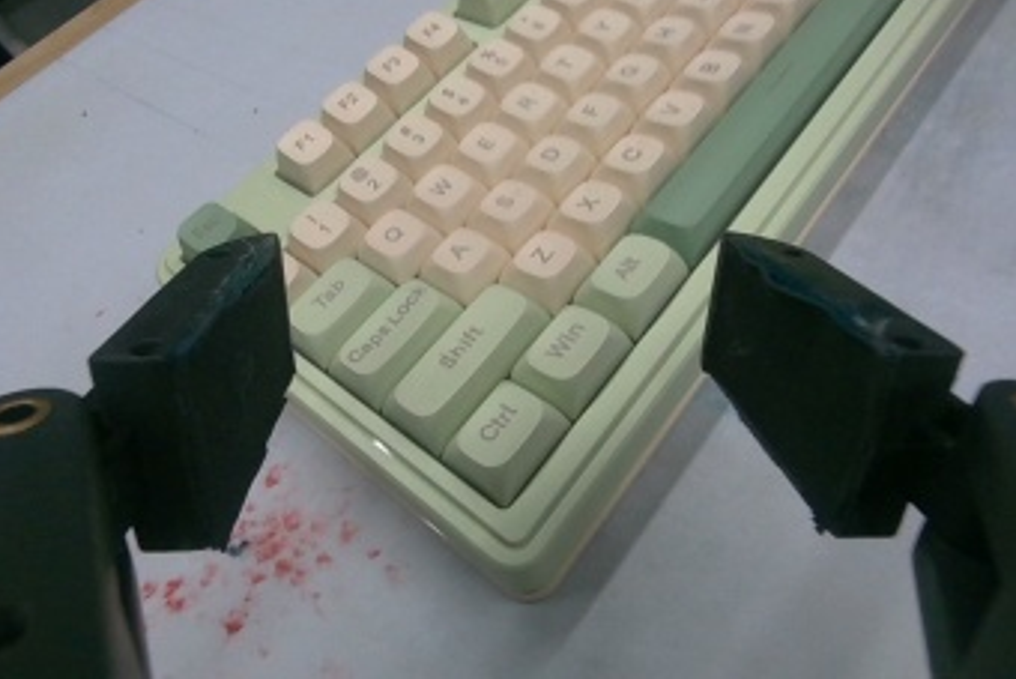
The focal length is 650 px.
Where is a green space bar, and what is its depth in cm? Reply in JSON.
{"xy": [700, 195], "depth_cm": 15.4}
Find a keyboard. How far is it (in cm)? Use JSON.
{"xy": [626, 106], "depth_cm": 17.7}
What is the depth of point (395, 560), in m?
0.152
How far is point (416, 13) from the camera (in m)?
0.291
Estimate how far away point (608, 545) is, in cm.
14.1
